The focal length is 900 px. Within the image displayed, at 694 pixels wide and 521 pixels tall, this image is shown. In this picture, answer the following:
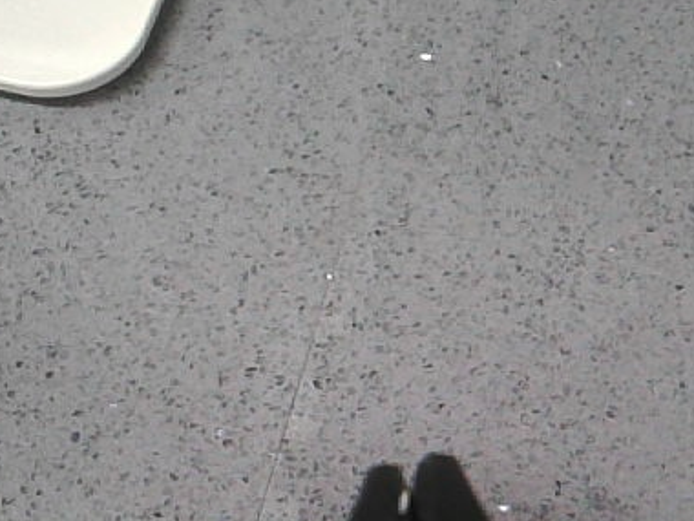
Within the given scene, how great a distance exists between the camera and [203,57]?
35.4 centimetres

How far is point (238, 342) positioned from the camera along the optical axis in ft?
0.975

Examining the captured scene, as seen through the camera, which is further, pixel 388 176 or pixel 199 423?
pixel 388 176

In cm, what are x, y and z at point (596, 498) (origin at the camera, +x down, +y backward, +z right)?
(7.3, -27.3, 7.7)

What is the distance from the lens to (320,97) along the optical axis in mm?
345

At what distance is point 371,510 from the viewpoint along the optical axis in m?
0.098

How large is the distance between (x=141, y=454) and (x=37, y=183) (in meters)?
0.107

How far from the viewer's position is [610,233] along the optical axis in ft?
1.043

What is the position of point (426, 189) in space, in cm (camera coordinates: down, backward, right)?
(-2.6, -32.6, 2.9)

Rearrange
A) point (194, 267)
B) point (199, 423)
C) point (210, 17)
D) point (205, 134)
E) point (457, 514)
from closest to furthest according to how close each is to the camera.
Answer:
1. point (457, 514)
2. point (199, 423)
3. point (194, 267)
4. point (205, 134)
5. point (210, 17)

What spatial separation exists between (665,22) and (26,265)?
0.263m

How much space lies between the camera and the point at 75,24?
1.175ft

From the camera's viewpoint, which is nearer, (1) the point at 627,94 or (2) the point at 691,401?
(2) the point at 691,401

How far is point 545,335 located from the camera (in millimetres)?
299

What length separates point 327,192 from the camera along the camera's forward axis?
1.066ft

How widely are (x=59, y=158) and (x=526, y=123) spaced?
172mm

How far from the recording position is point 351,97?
345 millimetres

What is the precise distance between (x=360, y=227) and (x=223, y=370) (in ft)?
0.229

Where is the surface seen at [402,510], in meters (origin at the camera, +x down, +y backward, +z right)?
(0.027, -0.097, 0.006)

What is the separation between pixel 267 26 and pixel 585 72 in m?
0.127

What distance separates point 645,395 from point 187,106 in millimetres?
194

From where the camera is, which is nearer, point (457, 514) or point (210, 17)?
point (457, 514)

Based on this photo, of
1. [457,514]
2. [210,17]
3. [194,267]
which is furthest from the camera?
[210,17]
